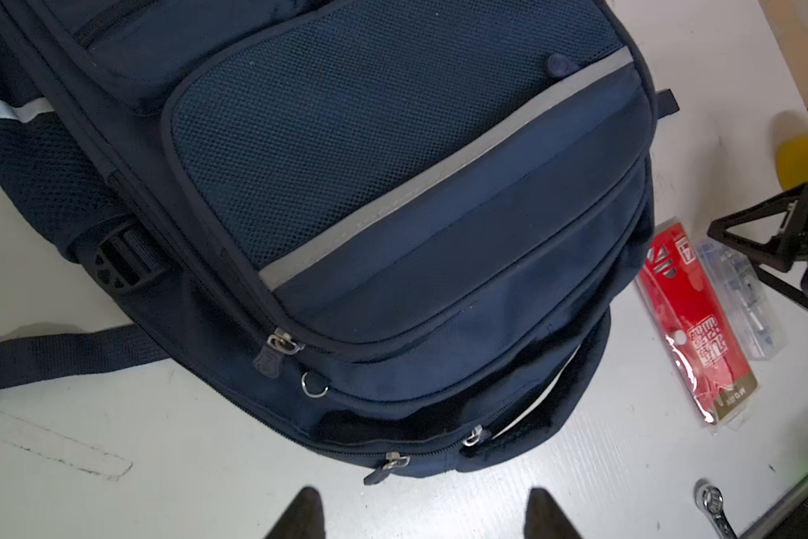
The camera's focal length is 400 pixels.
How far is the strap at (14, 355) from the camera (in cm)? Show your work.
Real size ≈ 2.4 cm
Edges: (12, 338), (19, 384)
Size in pixels = √((19 - 12)² + (384 - 338)²) = 47 px
Depth = focal length · real size / size in pixels = 400 · 2.4 / 47 = 20.4 cm
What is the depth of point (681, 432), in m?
0.348
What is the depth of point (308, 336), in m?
0.163
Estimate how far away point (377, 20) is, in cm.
20.7
